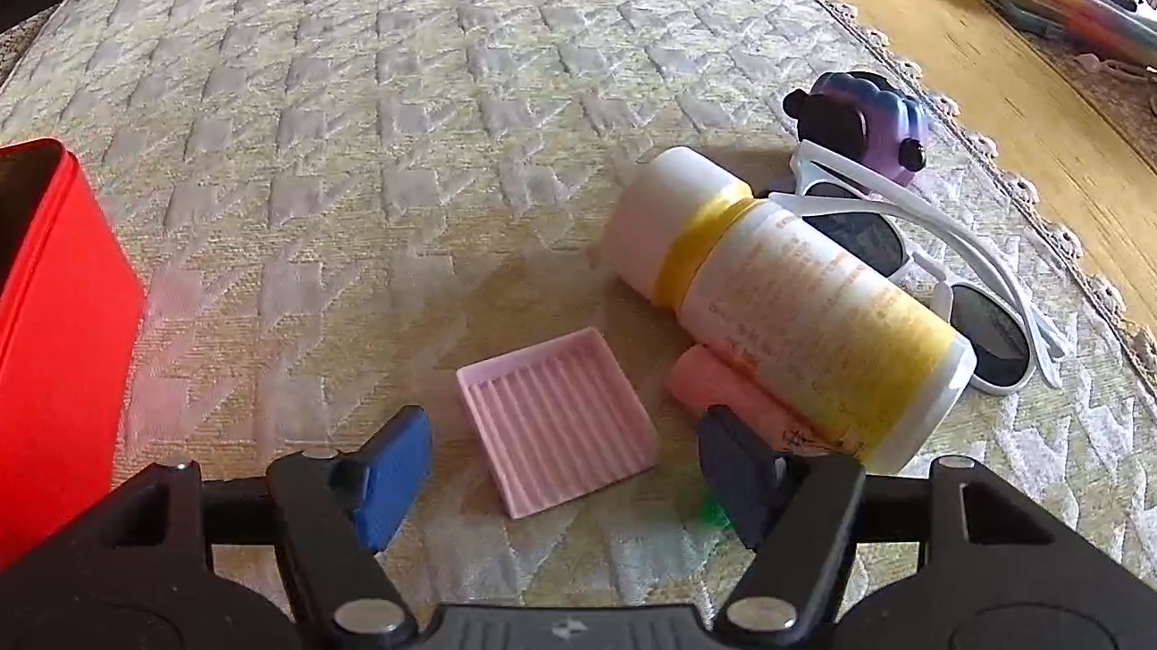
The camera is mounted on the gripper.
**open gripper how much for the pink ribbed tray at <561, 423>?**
4.3cm

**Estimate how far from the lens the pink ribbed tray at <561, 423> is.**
17.4cm

